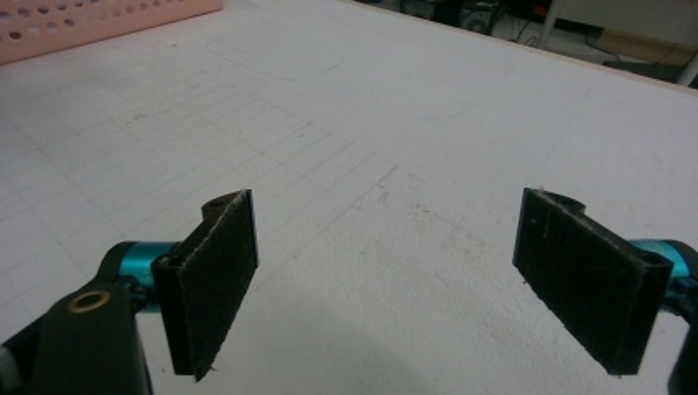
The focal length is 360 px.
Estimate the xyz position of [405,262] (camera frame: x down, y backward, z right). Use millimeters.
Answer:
(32, -177, 29)

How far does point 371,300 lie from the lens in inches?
6.34

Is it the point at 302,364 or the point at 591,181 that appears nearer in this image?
the point at 302,364

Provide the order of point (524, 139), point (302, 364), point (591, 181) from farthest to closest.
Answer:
1. point (524, 139)
2. point (591, 181)
3. point (302, 364)

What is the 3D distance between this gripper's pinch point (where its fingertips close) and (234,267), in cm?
4.5

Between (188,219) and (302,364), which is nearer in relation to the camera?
(302,364)

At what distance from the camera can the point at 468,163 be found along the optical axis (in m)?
0.236

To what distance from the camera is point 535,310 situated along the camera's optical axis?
0.523 feet

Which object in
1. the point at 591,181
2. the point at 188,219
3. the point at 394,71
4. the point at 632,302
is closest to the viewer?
the point at 632,302

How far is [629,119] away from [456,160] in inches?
6.50

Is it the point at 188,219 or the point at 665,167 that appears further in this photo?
the point at 665,167

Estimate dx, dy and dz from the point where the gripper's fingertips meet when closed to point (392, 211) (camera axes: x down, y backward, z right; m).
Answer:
(-0.001, -0.090, 0.016)

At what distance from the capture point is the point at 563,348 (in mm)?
147

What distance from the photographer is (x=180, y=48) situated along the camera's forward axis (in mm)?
375

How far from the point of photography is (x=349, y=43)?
39.0cm

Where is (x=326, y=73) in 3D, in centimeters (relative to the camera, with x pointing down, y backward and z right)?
(-11.7, -33.3, -1.9)

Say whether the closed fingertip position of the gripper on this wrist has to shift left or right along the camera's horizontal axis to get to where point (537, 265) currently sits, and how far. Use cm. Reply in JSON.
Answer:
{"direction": "right", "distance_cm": 4.0}

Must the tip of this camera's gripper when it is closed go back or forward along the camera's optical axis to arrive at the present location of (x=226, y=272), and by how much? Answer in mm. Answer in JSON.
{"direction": "back", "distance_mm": 30}

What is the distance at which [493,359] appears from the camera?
0.143m

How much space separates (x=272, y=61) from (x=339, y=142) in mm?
156

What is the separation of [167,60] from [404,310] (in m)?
0.340

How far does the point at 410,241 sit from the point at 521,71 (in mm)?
254

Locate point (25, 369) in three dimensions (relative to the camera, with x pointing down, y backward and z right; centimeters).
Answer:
(2.8, -5.9, -5.3)

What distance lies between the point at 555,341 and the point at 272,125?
0.217 m

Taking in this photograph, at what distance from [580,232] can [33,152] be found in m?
0.308

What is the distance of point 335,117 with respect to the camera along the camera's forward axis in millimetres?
276

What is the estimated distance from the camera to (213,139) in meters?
0.252
